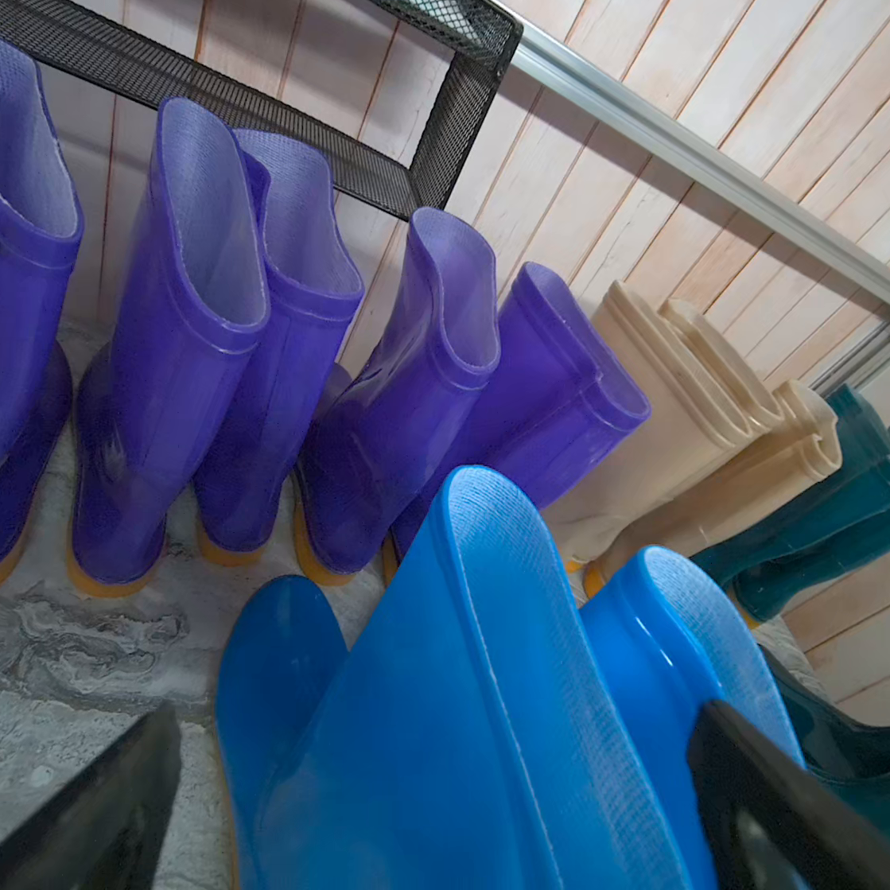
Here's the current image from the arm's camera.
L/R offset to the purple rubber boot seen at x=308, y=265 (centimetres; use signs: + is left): +6
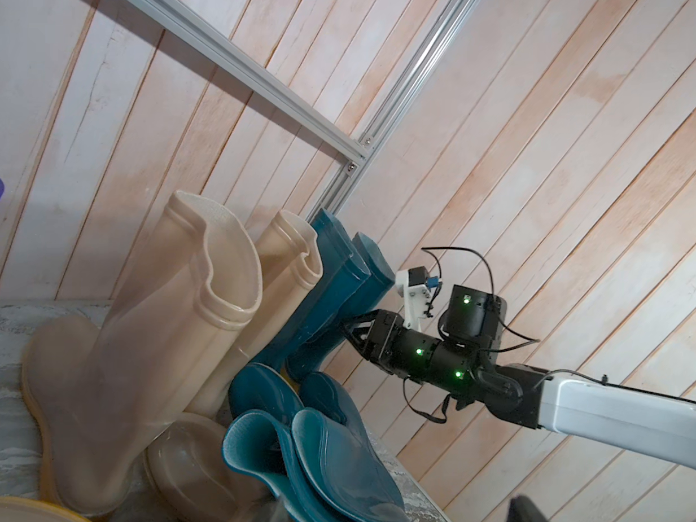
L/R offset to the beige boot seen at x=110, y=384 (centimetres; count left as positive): +23
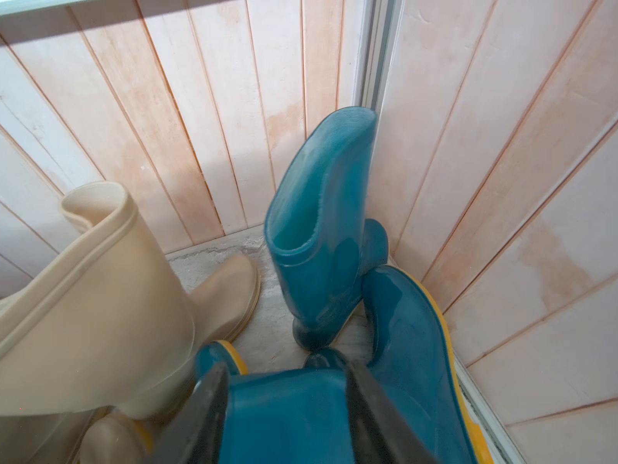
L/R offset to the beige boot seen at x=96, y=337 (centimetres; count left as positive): +14
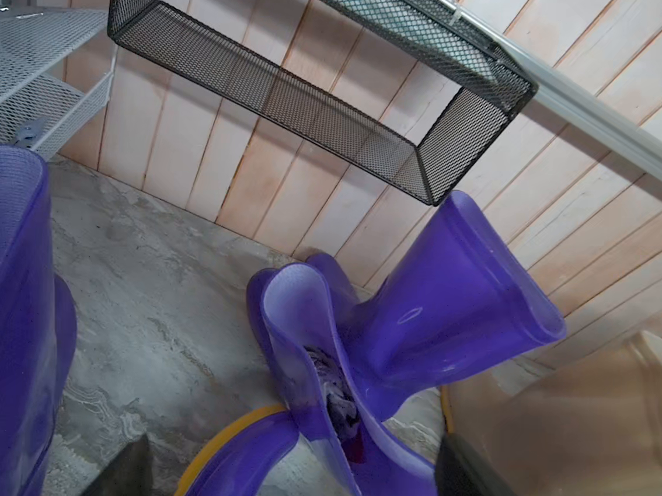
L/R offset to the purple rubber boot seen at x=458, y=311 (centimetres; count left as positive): -16
